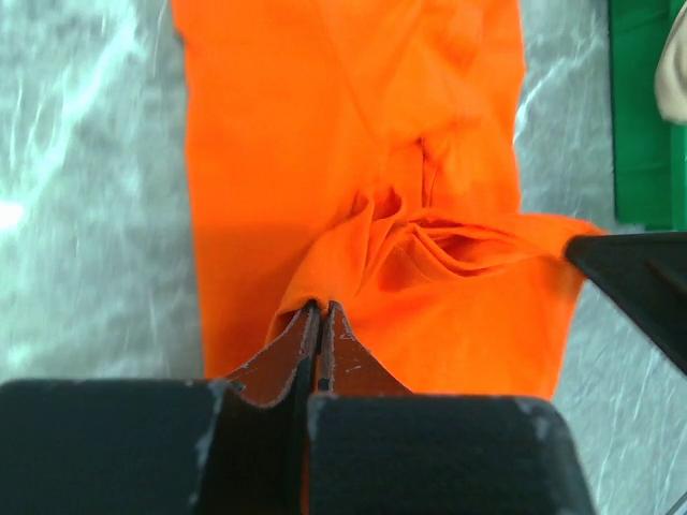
Query: i need the depth for the surface at (x=257, y=209)
Answer in millimeters.
Result: I'd estimate 190 mm.
Query: Looking at this photo, what's the depth of the surface at (x=333, y=130)? Answer in millimeters.
Result: About 203 mm from the camera.
Query: Is the gap between the camera and the surface at (x=405, y=197) smaller than 90 mm?
Result: nope
Query: In three-dimensional space, how far apart are the surface at (x=333, y=130) and the surface at (x=510, y=285)? Answer in millimeters.
Result: It comes to 129 mm.
Query: Give me the depth of the surface at (x=26, y=210). Answer in millimeters.
Result: It's 150 mm away.
Query: Please report the distance between the lens and the surface at (x=511, y=163). Answer in millimeters.
Result: Depth: 275 mm.
